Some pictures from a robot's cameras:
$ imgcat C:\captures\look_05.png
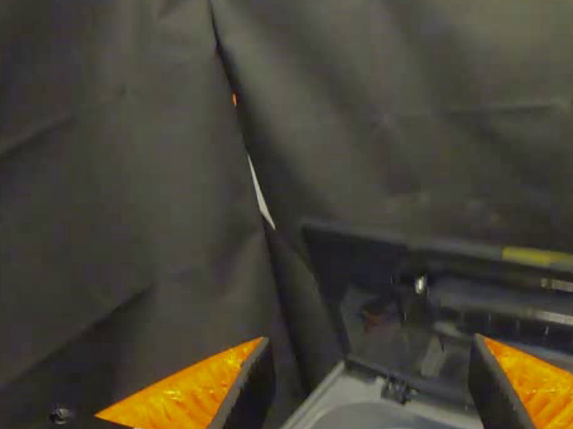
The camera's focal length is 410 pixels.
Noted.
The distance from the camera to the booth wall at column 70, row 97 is 565 millimeters.
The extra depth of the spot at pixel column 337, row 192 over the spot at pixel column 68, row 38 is 241 millimeters.
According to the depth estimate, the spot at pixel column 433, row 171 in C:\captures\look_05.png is 704 millimeters from the camera.
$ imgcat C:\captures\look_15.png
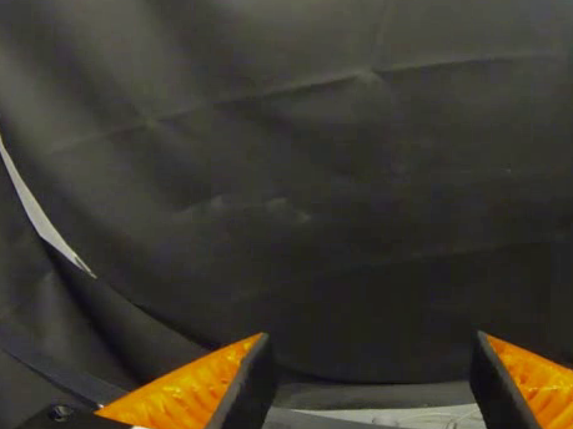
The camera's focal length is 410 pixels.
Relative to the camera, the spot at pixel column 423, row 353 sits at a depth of 881 millimeters.
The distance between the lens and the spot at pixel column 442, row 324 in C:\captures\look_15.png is 808 millimeters.
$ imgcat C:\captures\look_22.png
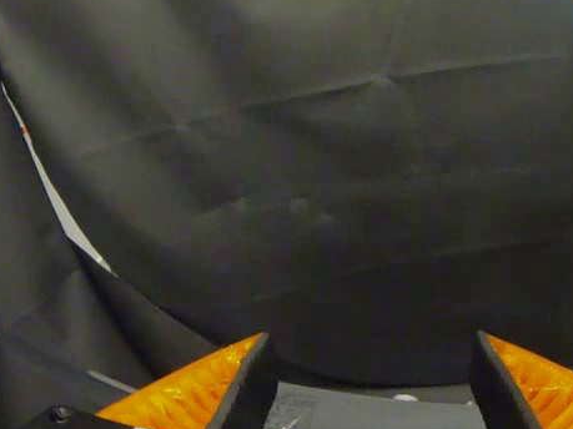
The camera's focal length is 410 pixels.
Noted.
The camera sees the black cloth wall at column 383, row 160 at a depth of 633 millimeters.
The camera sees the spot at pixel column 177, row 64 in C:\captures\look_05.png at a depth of 654 millimeters.
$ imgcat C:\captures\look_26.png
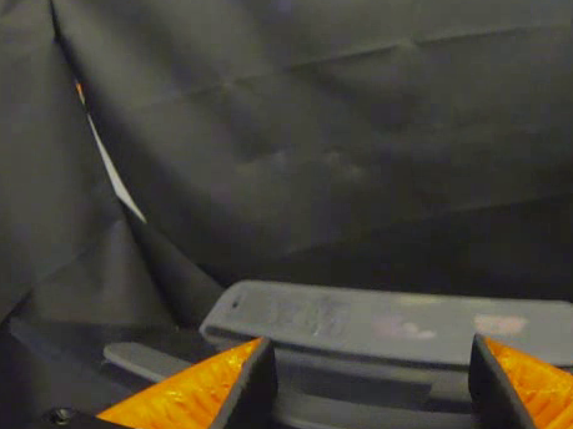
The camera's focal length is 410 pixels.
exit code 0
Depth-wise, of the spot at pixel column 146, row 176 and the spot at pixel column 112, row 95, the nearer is the spot at pixel column 112, row 95.
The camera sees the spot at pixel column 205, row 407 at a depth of 104 millimeters.
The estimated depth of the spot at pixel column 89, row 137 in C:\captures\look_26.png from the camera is 678 millimeters.
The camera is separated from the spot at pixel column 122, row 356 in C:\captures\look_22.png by 731 millimeters.
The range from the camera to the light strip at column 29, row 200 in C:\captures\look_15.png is 607 millimeters.
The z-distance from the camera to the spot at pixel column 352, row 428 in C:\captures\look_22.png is 304 millimeters.
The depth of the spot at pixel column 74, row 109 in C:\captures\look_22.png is 580 millimeters.
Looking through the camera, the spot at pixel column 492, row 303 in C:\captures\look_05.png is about 231 millimeters away.
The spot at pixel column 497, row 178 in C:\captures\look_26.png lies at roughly 700 millimeters from the camera.
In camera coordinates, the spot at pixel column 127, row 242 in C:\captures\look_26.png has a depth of 750 millimeters.
